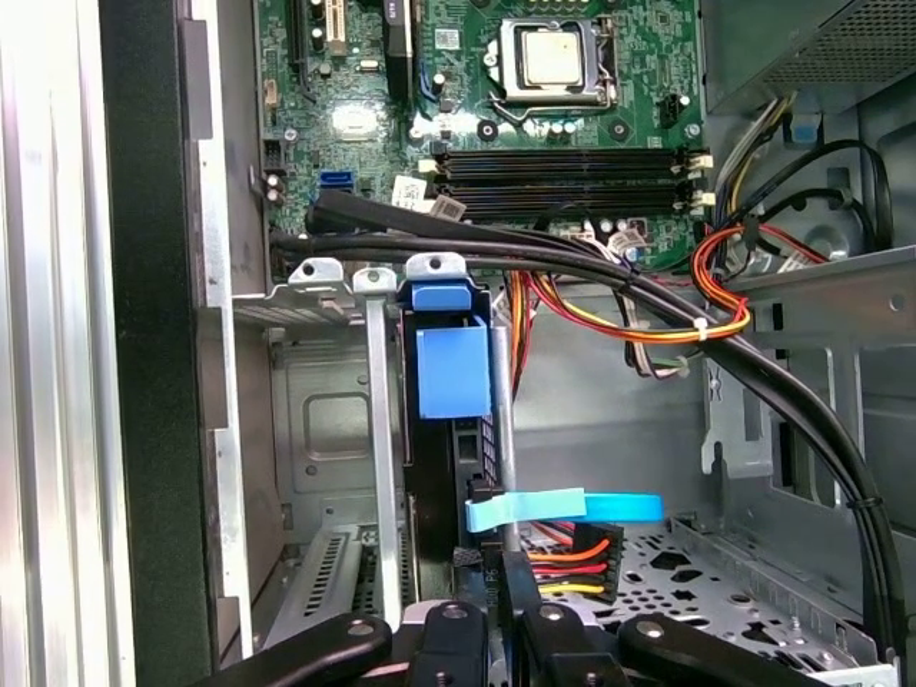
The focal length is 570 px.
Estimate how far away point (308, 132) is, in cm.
30.2
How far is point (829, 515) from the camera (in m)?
0.246
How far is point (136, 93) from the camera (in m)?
0.143
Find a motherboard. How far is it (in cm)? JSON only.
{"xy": [517, 110], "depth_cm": 31.4}
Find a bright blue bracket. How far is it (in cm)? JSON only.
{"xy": [561, 504], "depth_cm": 16.2}
